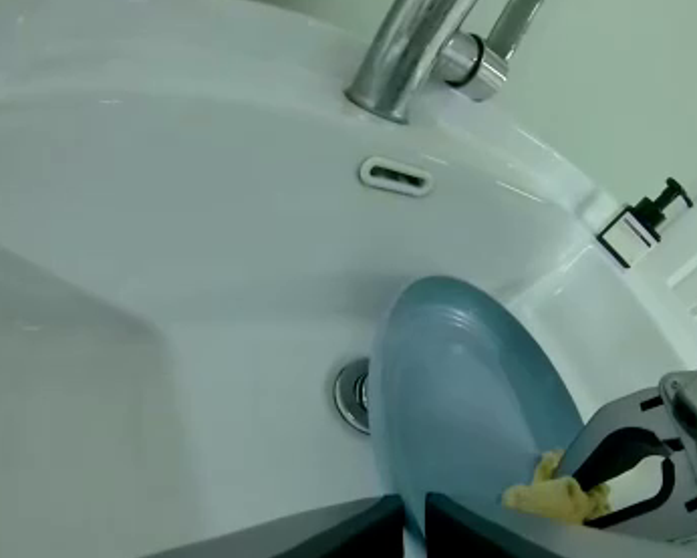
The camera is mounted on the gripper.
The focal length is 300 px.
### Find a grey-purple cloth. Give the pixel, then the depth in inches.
no grey-purple cloth in view

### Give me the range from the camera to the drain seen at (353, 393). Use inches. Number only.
8.4

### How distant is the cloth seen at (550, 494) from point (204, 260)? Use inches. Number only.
10.0

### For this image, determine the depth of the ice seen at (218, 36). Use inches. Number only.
no ice in this image

